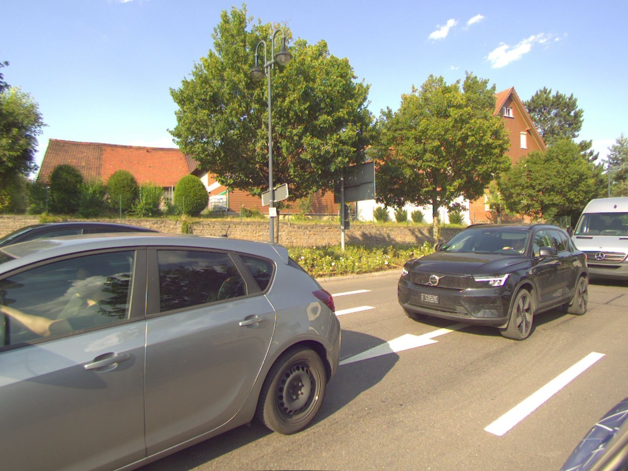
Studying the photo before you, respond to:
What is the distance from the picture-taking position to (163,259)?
248 cm

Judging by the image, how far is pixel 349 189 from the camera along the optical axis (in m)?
16.0

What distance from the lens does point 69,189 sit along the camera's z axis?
1997 centimetres

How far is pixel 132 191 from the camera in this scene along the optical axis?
21521 millimetres

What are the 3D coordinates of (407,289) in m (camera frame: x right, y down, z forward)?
(1.45, 0.81, 6.16)

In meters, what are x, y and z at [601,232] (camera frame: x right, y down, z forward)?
(8.34, -0.08, 11.74)

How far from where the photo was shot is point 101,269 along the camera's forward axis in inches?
90.7

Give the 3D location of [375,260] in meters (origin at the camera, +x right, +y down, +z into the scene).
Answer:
(2.13, 0.82, 13.66)

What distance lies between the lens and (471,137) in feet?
56.4

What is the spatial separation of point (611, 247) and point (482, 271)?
8.18 meters

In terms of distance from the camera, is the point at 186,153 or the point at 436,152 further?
the point at 436,152

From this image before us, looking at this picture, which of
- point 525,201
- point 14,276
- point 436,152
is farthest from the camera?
point 525,201

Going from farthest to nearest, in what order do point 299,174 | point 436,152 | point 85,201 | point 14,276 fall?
point 85,201 → point 436,152 → point 299,174 → point 14,276

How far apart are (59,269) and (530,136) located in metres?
44.3

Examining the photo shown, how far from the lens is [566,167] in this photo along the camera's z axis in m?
23.9

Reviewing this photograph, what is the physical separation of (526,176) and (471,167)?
8449mm

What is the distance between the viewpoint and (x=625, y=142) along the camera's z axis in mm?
44593

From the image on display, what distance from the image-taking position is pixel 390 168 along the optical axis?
19.2 metres

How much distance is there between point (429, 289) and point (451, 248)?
4.24ft

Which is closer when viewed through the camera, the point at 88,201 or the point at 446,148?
the point at 446,148

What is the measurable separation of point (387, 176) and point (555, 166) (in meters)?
11.4

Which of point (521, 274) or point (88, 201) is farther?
point (88, 201)

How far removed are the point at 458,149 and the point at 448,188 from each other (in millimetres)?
2881
